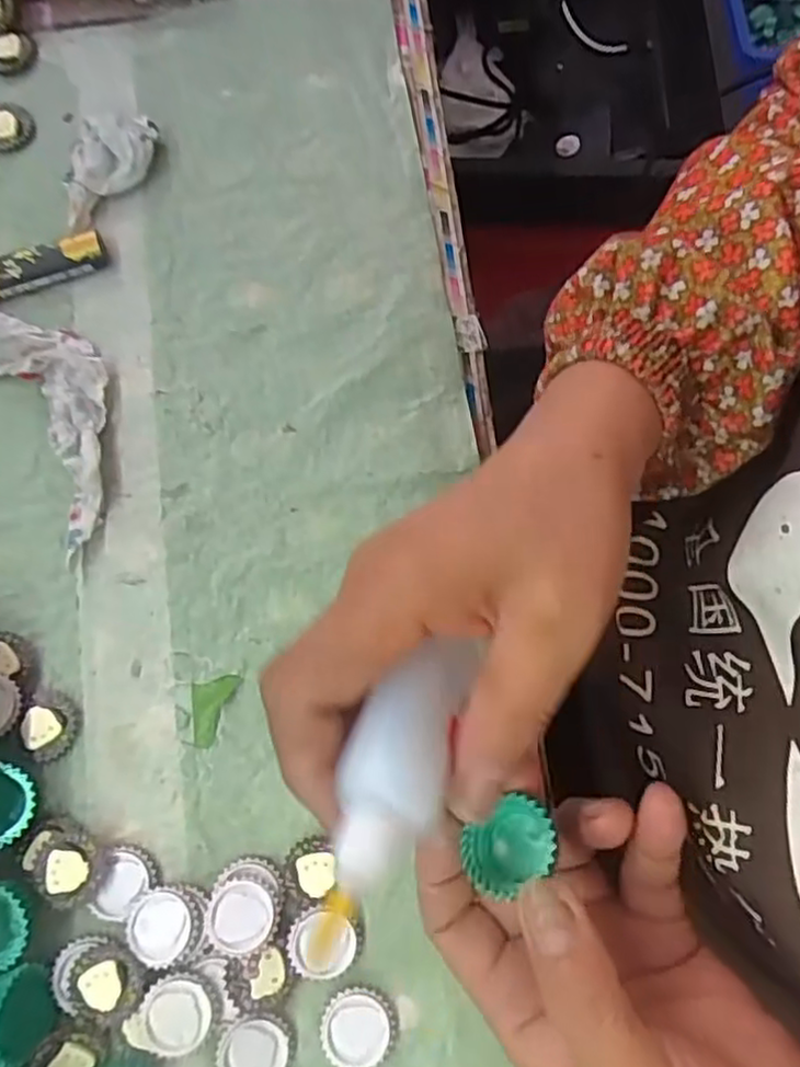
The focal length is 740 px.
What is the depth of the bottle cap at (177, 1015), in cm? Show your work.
Endpoints: (177, 972), (177, 1058)
Physical size ≈ 3.2 cm
Apparent size = 1058 - 972 = 86 px
Depth = focal length · physical size / apparent size = 740 · 3.2 / 86 = 27.5 cm
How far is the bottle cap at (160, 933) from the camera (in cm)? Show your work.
Endpoints: (164, 886), (163, 970)
Physical size ≈ 3.2 cm
Apparent size = √((164 - 163)² + (970 - 886)²) = 84 px
Depth = focal length · physical size / apparent size = 740 · 3.2 / 84 = 28.2 cm
